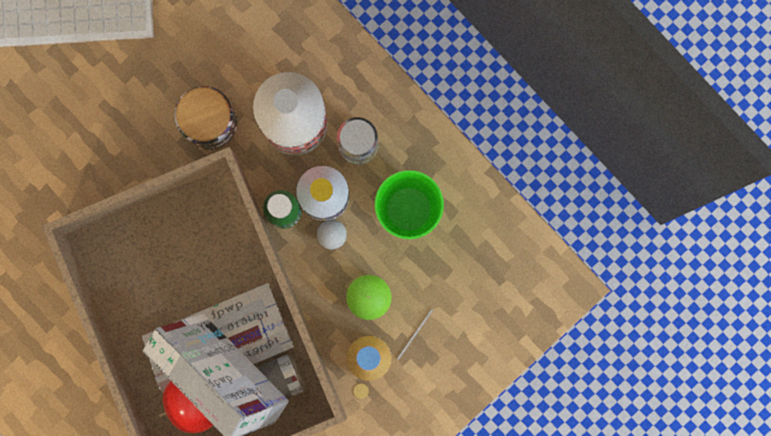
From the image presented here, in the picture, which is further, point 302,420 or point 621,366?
point 621,366

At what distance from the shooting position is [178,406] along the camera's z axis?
11.021 feet

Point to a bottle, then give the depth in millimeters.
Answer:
(368, 358), 3335 millimeters

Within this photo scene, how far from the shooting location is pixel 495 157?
4313 millimetres

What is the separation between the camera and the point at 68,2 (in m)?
3.513

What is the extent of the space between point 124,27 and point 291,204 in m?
0.351

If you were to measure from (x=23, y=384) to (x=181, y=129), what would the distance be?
0.419 m

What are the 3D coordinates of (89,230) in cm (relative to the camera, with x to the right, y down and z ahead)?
(-39.7, 1.6, 351.2)

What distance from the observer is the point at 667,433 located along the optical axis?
4289 millimetres

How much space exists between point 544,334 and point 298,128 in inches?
18.98

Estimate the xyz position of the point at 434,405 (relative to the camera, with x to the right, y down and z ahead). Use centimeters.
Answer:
(6.5, 25.1, 350.2)

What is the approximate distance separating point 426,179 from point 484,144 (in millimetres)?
911

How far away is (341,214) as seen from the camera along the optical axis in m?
3.515

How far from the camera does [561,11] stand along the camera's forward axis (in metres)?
3.407

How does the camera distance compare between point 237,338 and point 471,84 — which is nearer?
point 237,338

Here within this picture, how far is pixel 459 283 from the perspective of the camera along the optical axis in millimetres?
3510

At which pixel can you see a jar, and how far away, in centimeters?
(205,117), 339.2 centimeters

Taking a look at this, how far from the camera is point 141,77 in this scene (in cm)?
352.5
